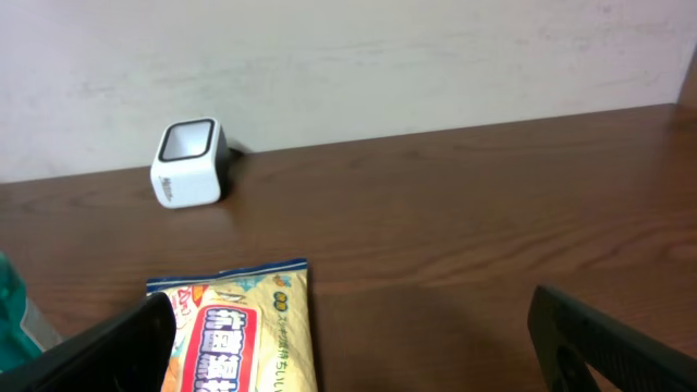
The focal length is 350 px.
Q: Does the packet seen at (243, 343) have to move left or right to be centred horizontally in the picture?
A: right
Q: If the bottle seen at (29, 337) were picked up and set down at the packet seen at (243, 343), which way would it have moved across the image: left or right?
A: right
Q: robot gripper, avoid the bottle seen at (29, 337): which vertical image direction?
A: up
